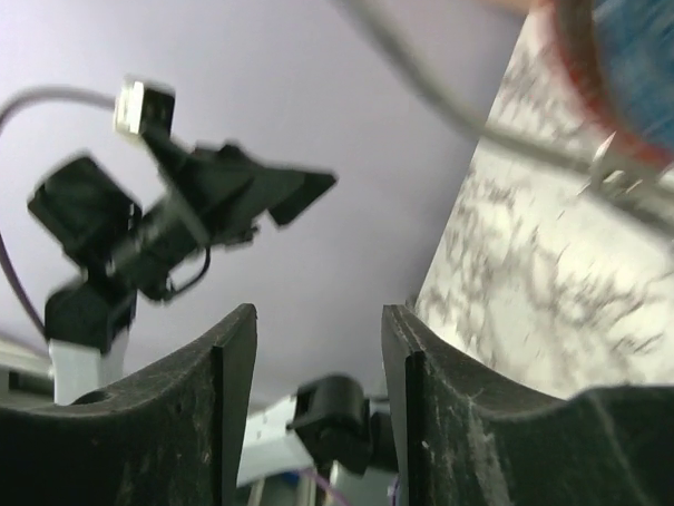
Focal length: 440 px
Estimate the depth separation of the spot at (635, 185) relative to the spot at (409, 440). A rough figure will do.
4 inches

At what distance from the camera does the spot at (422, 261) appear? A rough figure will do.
28 inches

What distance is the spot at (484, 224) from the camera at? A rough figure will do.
20 inches

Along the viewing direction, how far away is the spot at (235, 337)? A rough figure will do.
4 inches

